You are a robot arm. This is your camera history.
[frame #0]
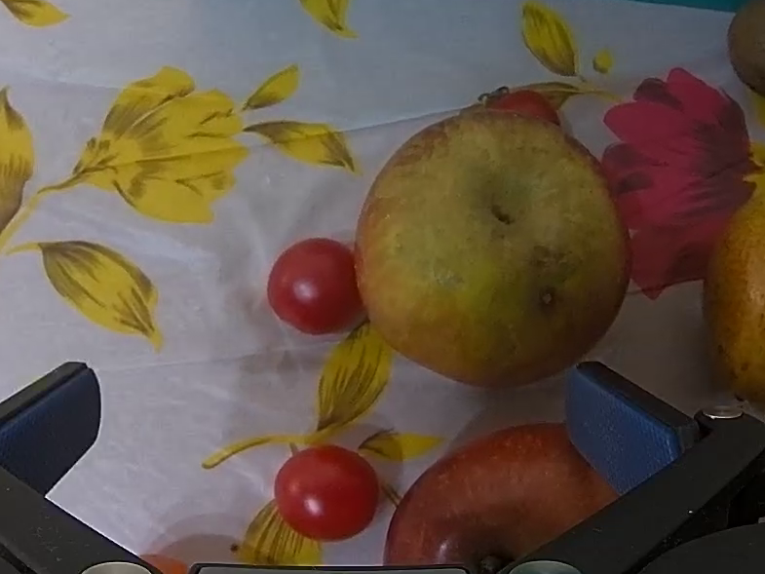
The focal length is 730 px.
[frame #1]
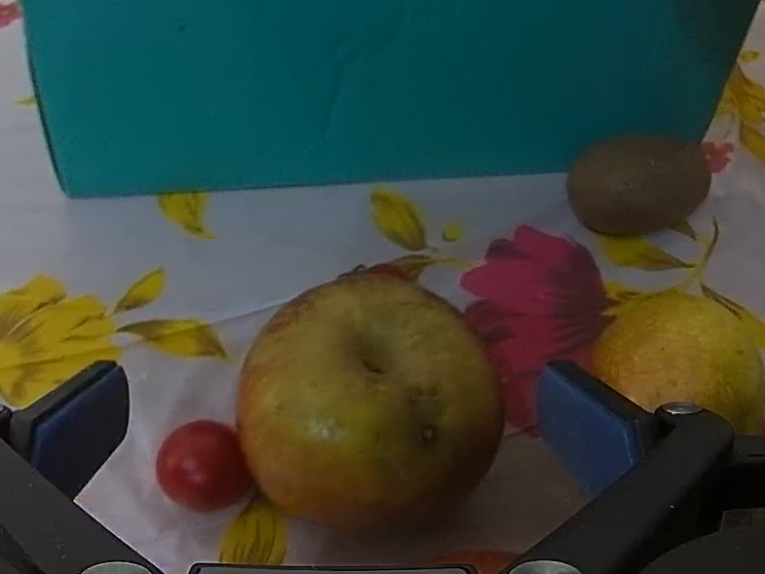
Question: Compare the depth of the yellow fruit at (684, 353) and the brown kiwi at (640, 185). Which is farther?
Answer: The brown kiwi

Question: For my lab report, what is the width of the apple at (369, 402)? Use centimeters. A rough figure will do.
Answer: 7 centimeters

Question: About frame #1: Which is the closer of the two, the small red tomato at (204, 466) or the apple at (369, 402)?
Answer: The apple

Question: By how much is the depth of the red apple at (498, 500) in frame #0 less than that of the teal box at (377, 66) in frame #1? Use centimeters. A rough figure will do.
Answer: 11 centimeters

